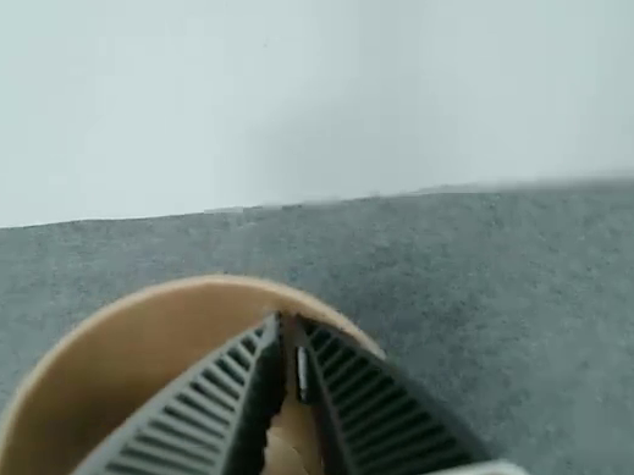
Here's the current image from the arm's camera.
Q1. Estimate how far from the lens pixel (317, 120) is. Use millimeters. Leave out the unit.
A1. 287

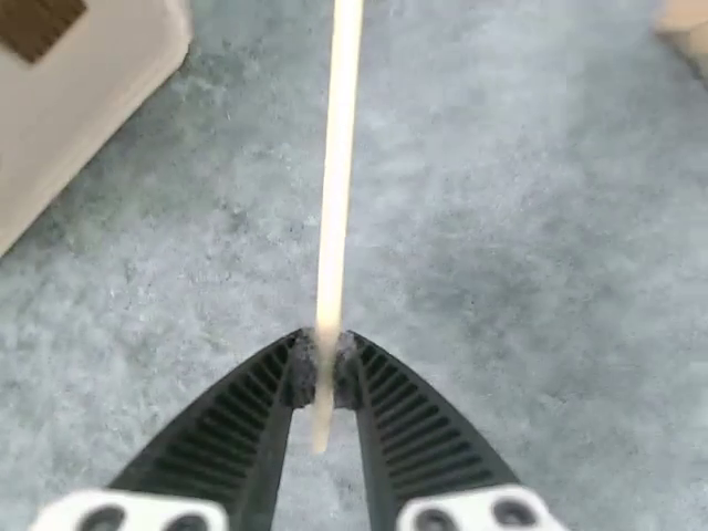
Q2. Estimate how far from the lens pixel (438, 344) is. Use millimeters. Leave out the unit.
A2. 203

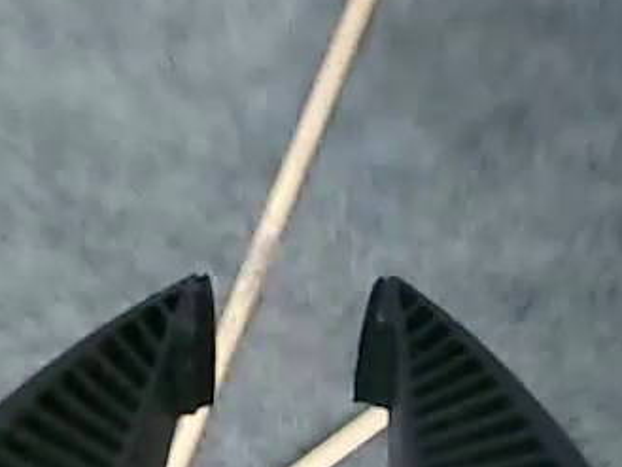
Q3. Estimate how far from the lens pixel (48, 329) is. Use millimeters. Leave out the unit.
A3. 212

